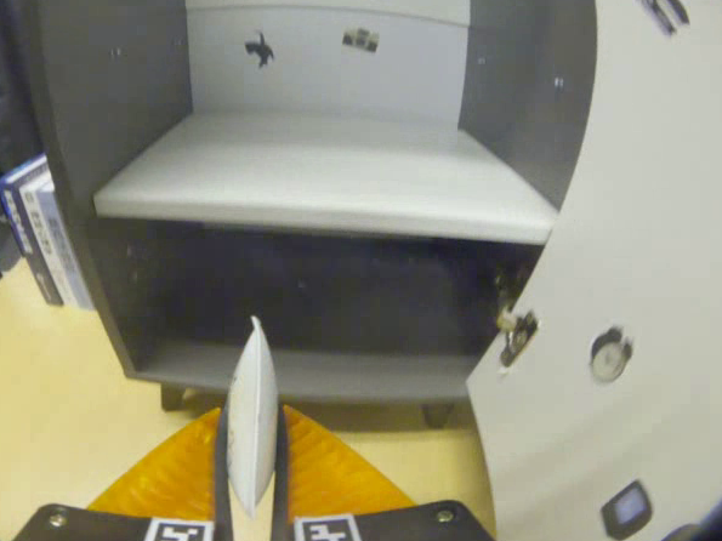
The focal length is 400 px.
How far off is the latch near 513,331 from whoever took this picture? 29 centimetres.
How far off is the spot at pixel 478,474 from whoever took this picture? 42 centimetres.
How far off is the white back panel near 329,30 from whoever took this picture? 38 centimetres.
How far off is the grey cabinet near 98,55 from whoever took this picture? 19 centimetres.
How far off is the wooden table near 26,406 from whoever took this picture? 36 centimetres.
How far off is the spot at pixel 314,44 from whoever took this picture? 39 centimetres.
